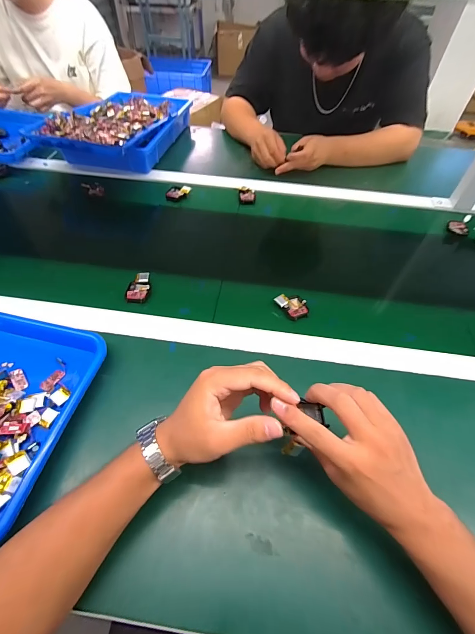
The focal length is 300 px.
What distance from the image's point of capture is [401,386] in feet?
1.35

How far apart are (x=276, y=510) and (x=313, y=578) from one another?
0.06m

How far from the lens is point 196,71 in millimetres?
2244

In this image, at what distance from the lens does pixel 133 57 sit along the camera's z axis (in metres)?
2.02

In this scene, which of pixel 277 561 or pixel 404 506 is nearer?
pixel 404 506

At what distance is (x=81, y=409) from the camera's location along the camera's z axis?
0.38m

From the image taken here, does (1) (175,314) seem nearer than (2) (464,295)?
Yes

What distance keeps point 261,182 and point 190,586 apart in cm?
71.0

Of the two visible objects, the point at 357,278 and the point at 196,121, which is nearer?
the point at 357,278

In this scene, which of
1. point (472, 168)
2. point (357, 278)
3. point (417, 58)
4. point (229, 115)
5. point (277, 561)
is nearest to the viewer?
point (277, 561)

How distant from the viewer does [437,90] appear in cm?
200.9

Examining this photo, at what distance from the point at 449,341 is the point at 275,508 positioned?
1.204ft

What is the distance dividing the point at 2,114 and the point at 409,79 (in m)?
1.12

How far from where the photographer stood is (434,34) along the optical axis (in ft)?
6.34

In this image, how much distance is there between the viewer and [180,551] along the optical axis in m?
0.31

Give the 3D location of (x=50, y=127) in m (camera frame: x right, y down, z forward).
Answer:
(-0.408, -0.414, 0.660)

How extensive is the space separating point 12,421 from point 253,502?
29.8 centimetres

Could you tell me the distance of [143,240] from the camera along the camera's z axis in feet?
2.74

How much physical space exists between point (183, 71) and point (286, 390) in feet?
9.34

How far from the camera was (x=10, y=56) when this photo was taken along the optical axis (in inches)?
34.67

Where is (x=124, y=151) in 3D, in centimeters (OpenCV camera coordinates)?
(-23.5, -34.6, 63.0)

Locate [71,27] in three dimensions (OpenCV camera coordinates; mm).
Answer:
(-458, -797, 832)

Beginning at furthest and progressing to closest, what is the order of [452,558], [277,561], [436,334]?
[436,334], [277,561], [452,558]
